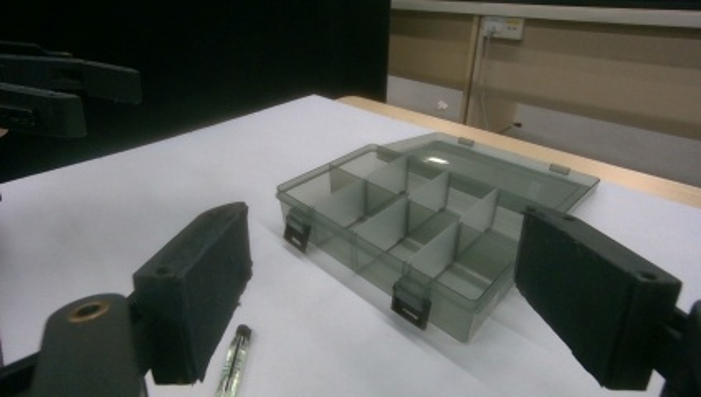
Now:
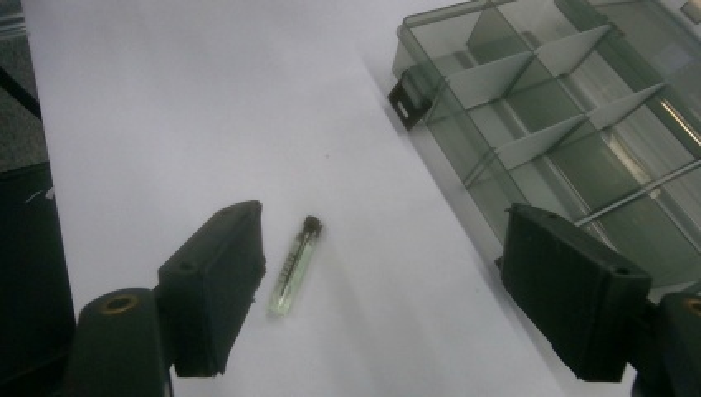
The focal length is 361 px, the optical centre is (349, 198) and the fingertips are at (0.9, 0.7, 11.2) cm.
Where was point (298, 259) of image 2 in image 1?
[236, 361]
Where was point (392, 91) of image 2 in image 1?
[285, 232]
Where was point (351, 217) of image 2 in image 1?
[274, 319]
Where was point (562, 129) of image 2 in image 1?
[399, 211]
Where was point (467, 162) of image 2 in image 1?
[350, 256]
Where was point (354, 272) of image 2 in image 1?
[285, 355]
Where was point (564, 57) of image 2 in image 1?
[392, 180]
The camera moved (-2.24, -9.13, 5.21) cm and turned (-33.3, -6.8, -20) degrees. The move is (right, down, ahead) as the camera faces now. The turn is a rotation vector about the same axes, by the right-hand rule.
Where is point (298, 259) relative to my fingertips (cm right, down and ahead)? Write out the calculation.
In image 1: (236, 361)
Lens distortion: small
With the camera's turn undone = (236, 361) rotated by (33.3, 6.8, 20) degrees = (277, 106)
Shift in y = 106 - 259 = -153 px
Pixels from centre = 106 - 198 = -92 px
Depth = (focal length * move down - pixels from centre * move ahead) / shift = (361 * (-9.13) - (-92) * 5.21) / (-153) = (-3295.93 - (-479.32)) / (-153) = -2816.61 / (-153) = 18.4 cm
Right of the camera = (x - centre x) * depth / focal length = (298 - 349) * 18.4 / 361 = -2.6 cm
Down from the camera = (y - centre y) * depth / focal length = (259 - 198) * 18.4 / 361 = 3.1 cm
From the fingertips = (right, down, depth) - fingertips = (-2.6, 3.1, 18.4) - (0.9, 0.7, 11.2) = (-3.5, 2.4, 7.2) cm
Between the fingers? no
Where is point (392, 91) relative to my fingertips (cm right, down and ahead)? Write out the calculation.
In image 1: (285, 232)
Lens distortion: small
With the camera's turn undone = (285, 232) rotated by (33.3, 6.8, 20) degrees = (355, -8)
Shift in y = -8 - 91 = -99 px
Pixels from centre = -8 - 198 = -206 px
Depth = (focal length * move down - pixels from centre * move ahead) / shift = (361 * (-9.13) - (-206) * 5.21) / (-99) = (-3295.93 - (-1073.26)) / (-99) = -2222.67 / (-99) = 22.5 cm
Right of the camera = (x - centre x) * depth / focal length = (392 - 349) * 22.5 / 361 = 2.7 cm
Down from the camera = (y - centre y) * depth / focal length = (91 - 198) * 22.5 / 361 = -6.7 cm
From the fingertips = (right, down, depth) - fingertips = (2.7, -6.7, 22.5) - (0.9, 0.7, 11.2) = (1.8, -7.4, 11.3) cm
Between the fingers? no
